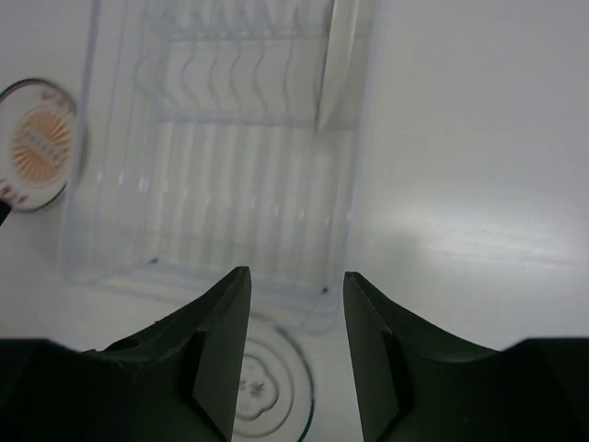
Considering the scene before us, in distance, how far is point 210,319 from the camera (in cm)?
9.0

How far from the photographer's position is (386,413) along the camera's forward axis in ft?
0.25

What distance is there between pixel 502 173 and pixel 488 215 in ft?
0.15

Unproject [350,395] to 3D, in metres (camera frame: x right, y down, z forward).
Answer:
(0.055, 0.191, 0.406)

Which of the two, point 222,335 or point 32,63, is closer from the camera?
point 222,335

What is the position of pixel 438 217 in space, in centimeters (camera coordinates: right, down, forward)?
(14.7, -0.8, 38.7)

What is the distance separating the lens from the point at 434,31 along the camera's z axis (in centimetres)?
39.2

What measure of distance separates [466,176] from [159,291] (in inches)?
15.52

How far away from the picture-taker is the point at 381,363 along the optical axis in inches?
3.20

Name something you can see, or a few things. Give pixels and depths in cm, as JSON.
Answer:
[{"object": "upright plate", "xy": [336, 64], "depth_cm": 41.9}, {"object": "orange plate", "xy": [40, 144], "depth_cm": 52.3}, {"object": "rack", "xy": [211, 203], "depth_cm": 45.5}, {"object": "motif plate", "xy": [272, 378], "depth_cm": 42.9}]

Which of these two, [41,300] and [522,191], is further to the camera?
[41,300]

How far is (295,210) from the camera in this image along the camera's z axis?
0.43 metres

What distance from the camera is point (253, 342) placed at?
435mm

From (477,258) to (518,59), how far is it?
0.21 metres

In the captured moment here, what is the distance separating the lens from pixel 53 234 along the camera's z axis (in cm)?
51.6

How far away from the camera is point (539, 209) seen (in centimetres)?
36.3

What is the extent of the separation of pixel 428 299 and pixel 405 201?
0.357ft

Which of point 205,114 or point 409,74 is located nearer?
point 409,74
